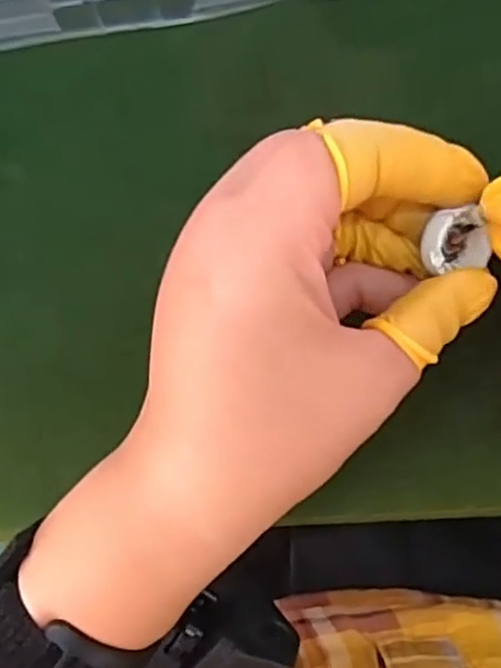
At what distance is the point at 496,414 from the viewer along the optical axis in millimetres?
248

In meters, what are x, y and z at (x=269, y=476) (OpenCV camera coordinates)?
(0.005, 0.036, 0.174)

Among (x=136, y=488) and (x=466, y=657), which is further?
(x=466, y=657)

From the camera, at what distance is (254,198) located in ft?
0.580

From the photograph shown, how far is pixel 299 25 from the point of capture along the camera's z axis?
9.97 inches

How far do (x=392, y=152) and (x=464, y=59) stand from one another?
0.292ft

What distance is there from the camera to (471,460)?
0.249 metres

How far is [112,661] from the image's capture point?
18.8cm

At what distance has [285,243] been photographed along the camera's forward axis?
0.557 ft

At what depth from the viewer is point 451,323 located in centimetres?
19.9

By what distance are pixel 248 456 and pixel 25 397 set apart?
12.2cm

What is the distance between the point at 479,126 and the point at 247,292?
0.414 feet

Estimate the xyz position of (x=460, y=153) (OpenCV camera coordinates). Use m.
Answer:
(0.055, -0.047, 0.192)

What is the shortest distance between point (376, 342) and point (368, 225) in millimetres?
46

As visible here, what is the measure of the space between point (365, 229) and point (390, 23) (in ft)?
0.268

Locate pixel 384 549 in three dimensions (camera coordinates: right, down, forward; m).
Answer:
(0.062, 0.101, 0.323)

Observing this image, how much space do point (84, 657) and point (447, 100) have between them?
212 millimetres

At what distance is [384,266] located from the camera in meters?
0.222

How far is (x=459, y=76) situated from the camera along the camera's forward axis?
0.822ft
